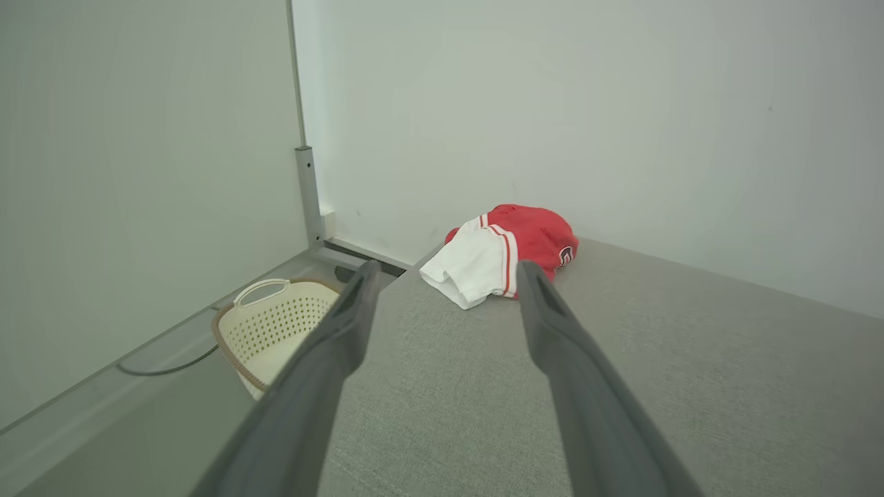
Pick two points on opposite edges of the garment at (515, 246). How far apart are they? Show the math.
Physical size ≈ 18.7 cm
Endpoints: (436, 288), (566, 221)
Size in pixels = √((566 - 436)² + (288 - 221)²) = 146 px
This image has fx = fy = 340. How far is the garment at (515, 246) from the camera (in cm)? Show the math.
Depth = focal length · physical size / size in pixels = 340 · 18.7 / 146 = 43.5 cm
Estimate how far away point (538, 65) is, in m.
0.649
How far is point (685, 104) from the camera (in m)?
0.569
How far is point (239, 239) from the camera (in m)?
0.807
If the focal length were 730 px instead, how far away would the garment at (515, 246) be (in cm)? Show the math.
Depth = focal length · physical size / size in pixels = 730 · 18.7 / 146 = 93.5 cm
